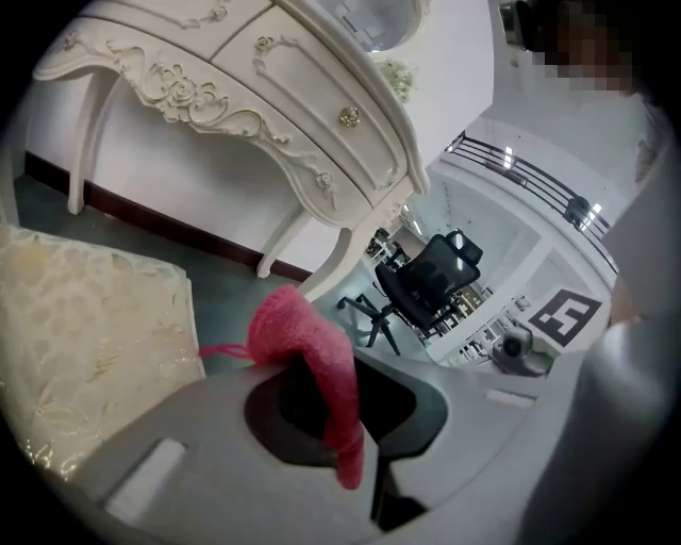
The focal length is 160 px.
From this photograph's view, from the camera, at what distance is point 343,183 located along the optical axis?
0.269m

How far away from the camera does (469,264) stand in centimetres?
112.5

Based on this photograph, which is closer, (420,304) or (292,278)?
(292,278)

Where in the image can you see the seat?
[86, 331]

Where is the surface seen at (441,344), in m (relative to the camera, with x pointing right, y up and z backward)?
(1.499, -1.137, -1.988)

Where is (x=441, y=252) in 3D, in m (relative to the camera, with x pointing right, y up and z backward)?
(0.916, 0.129, -1.295)

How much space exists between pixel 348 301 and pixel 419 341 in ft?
5.167

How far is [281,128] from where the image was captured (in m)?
0.179

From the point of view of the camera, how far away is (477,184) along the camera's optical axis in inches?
86.68

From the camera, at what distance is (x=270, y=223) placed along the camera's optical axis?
72.7 cm

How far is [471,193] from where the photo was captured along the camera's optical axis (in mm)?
2406

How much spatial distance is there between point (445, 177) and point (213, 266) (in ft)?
13.141

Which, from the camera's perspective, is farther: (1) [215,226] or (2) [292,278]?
(2) [292,278]

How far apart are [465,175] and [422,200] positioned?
2427 millimetres

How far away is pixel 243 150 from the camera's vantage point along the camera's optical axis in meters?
0.465

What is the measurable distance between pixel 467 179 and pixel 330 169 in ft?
11.762

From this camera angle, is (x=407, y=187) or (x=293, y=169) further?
(x=407, y=187)

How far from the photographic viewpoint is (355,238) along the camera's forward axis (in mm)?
410
